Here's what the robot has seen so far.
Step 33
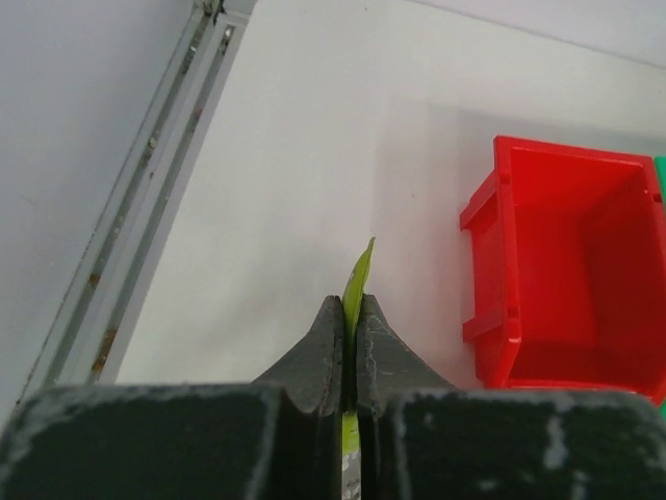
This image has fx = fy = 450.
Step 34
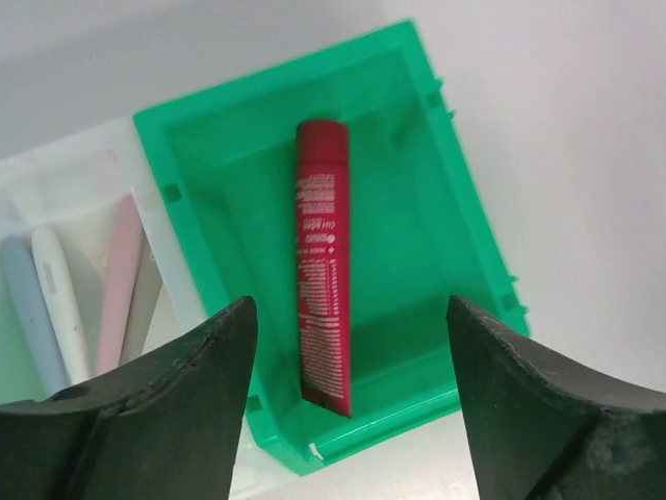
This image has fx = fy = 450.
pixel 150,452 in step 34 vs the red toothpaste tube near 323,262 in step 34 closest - Pixel 150,452 in step 34.
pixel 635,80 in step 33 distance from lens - 437 millimetres.
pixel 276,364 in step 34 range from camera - 240 millimetres.
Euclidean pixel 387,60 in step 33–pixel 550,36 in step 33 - 177 millimetres.
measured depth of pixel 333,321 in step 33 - 117 millimetres.
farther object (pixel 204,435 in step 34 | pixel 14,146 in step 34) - Pixel 14,146 in step 34.
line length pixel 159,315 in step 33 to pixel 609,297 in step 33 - 328 millimetres.
